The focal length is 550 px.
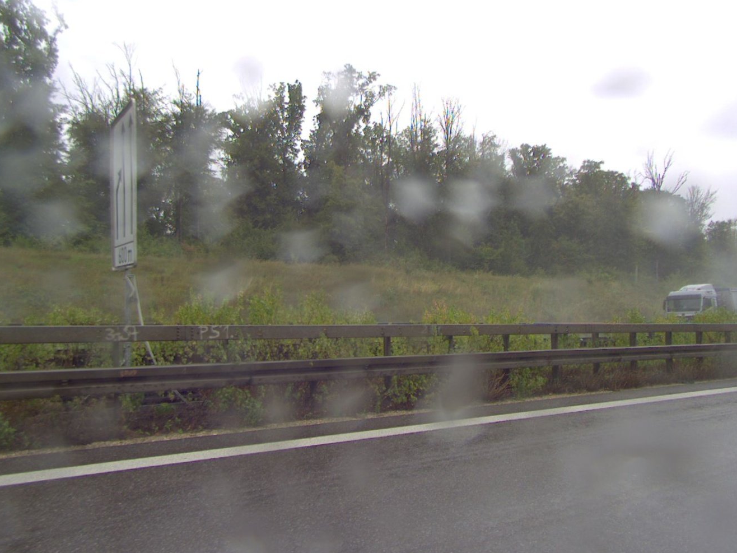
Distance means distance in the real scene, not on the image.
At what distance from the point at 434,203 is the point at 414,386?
226ft

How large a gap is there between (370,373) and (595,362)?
5739mm

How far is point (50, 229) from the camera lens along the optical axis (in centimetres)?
4301

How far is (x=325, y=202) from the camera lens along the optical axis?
67.9 m

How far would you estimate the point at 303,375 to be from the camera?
7.39 m

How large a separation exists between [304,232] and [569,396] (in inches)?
1956

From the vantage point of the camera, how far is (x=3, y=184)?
136 ft

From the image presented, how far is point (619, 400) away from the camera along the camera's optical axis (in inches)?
351

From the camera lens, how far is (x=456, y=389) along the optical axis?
28.2 ft

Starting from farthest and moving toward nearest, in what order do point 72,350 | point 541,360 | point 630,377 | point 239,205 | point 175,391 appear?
point 239,205
point 630,377
point 541,360
point 72,350
point 175,391

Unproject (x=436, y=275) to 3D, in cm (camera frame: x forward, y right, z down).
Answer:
(5018, 603, -5)

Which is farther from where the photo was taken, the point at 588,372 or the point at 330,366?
the point at 588,372

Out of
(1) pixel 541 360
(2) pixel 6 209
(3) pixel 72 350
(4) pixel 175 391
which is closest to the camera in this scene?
(4) pixel 175 391

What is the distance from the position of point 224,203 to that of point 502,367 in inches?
2734

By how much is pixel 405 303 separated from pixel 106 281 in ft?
67.4

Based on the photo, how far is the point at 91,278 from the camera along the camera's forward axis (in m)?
30.4

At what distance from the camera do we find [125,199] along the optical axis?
7.45 m

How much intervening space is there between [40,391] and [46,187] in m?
45.5

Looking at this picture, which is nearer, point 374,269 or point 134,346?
point 134,346

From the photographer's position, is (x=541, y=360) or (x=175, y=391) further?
(x=541, y=360)

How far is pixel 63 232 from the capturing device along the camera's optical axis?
4403cm

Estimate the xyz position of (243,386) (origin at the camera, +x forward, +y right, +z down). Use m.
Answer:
(6.92, -1.60, 1.36)

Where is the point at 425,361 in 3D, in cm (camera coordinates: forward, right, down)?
(868, 88, 128)
